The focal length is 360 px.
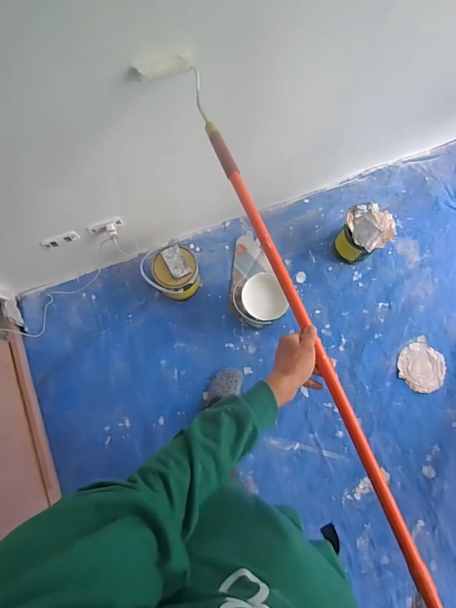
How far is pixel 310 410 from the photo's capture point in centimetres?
136.3

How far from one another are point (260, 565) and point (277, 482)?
1.006 metres

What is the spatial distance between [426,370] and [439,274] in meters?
0.405

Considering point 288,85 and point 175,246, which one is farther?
point 288,85

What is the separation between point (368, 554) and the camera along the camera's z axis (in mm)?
1248

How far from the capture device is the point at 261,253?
1.477 m

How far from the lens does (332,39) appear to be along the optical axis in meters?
1.346

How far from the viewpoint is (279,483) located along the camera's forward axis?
130.3 cm

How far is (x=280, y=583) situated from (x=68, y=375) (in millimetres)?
1204

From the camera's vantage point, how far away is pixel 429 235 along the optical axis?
5.024 feet

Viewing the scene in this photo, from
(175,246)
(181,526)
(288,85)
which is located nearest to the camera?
(181,526)

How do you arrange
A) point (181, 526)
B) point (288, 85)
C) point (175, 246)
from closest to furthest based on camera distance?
point (181, 526) → point (175, 246) → point (288, 85)

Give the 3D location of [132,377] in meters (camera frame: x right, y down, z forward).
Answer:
(-0.363, 0.279, 1.382)

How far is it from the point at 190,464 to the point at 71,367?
113.3cm

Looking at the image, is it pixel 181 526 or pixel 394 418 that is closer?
pixel 181 526

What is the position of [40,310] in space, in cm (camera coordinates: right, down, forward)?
(-72.4, 2.7, 140.3)

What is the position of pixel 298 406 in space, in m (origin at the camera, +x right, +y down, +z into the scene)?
(0.264, 0.385, 1.363)

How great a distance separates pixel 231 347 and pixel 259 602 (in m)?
1.093

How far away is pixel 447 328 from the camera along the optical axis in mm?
1445

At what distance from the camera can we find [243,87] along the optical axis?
1.390 m

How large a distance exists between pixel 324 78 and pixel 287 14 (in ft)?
0.845

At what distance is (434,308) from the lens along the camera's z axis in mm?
1459

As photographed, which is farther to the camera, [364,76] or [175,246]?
[364,76]
